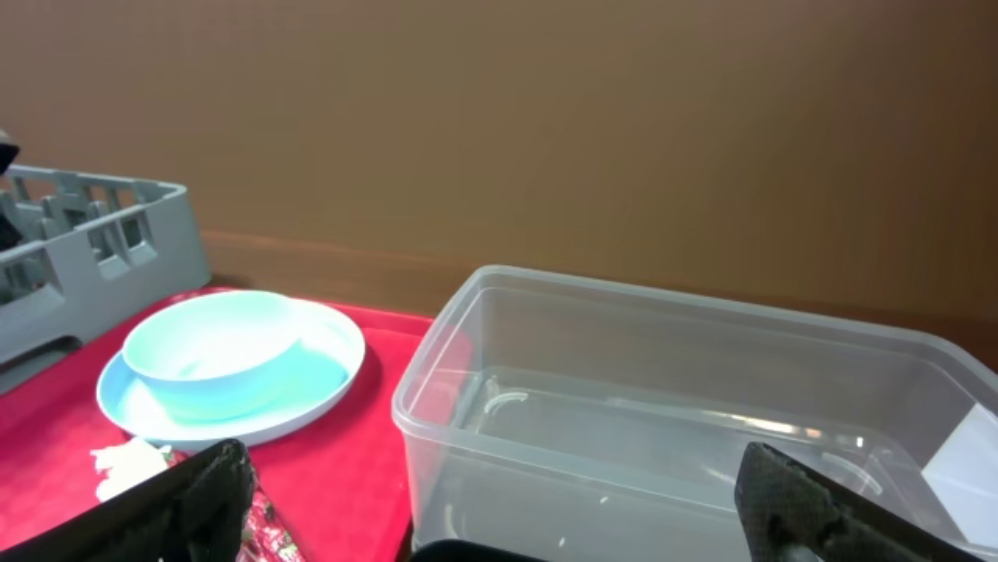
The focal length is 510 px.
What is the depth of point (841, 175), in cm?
50.2
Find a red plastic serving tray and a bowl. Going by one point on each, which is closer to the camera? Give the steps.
Red plastic serving tray: at (331, 469), depth ≈ 32.0 cm
Bowl: at (209, 352), depth ≈ 41.1 cm
Depths: 32.0 < 41.1
Closer to the camera: red plastic serving tray
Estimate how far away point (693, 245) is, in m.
0.564
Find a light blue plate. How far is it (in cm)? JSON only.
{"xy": [328, 366], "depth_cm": 40.0}
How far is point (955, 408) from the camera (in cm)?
29.6
